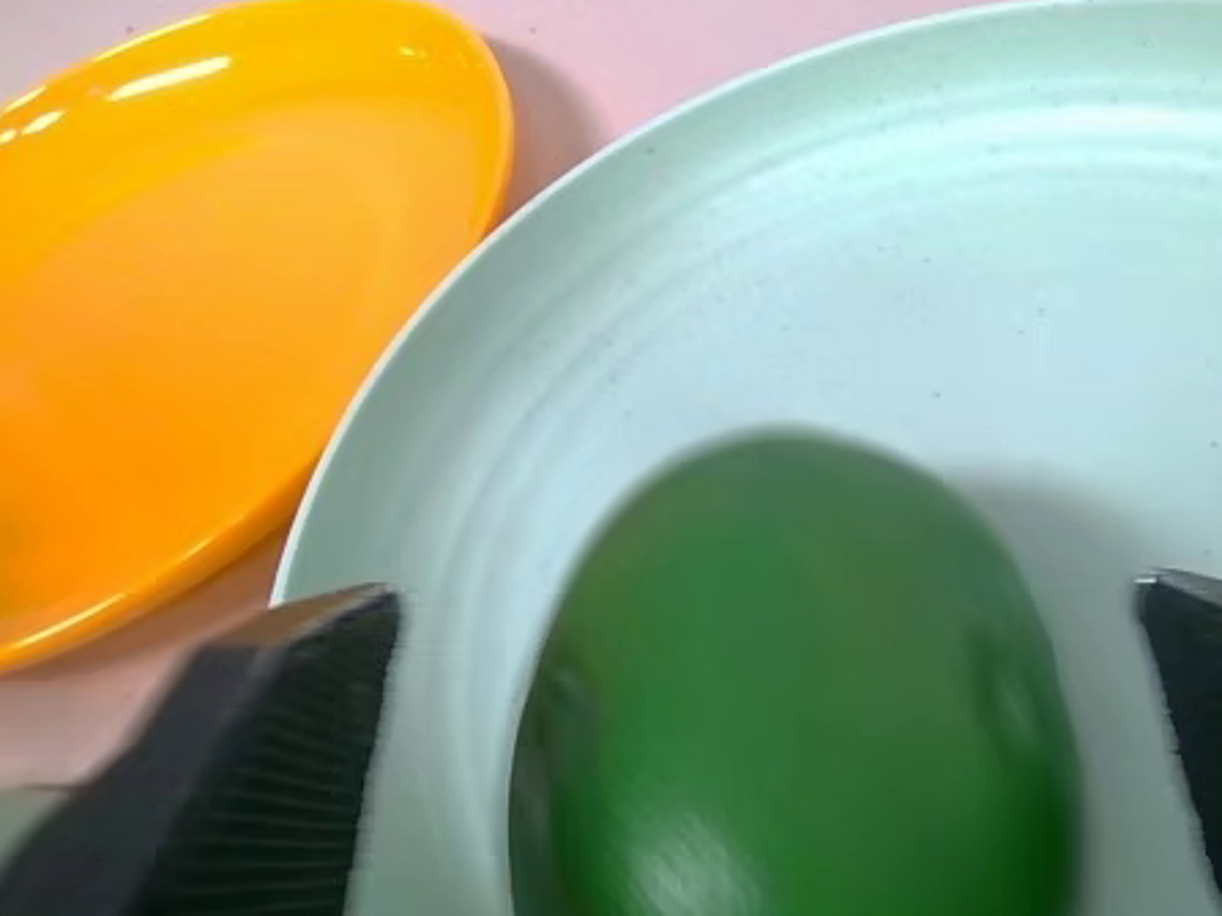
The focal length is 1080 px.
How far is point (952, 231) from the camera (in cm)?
17.6
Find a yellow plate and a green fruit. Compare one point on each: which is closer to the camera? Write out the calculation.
Yellow plate: at (94, 337), depth ≈ 25.7 cm
Green fruit: at (794, 780), depth ≈ 8.9 cm
Comparison: 8.9 < 25.7
Closer to the camera: green fruit
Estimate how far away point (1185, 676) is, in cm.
9.1
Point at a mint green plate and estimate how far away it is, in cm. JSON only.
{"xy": [1182, 269], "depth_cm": 15.8}
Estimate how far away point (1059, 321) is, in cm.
16.2
